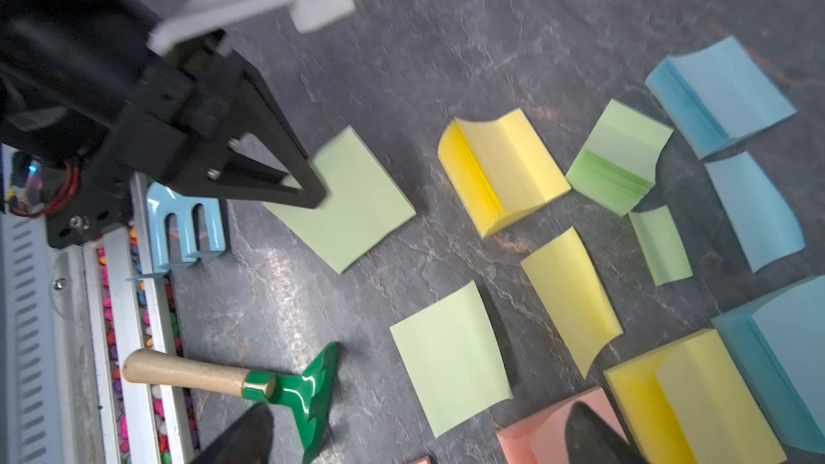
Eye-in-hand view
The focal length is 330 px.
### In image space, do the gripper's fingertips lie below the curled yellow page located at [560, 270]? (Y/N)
Y

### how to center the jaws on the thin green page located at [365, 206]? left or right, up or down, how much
1.4 in to the left; 0.0 in up

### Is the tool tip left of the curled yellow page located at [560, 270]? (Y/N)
Y

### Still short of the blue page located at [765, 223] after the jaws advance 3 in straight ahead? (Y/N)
Y

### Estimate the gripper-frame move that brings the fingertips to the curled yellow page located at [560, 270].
4.1 in to the right; 1.7 in down; 5.8 in forward

